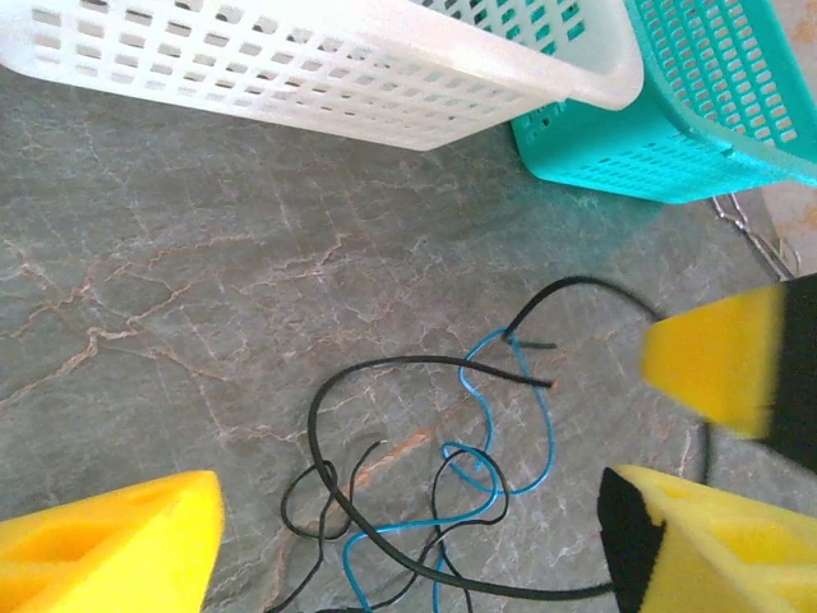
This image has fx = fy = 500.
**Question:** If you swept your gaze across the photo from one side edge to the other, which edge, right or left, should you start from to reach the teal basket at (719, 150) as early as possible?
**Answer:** right

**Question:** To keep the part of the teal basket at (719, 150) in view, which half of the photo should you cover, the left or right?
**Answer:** left

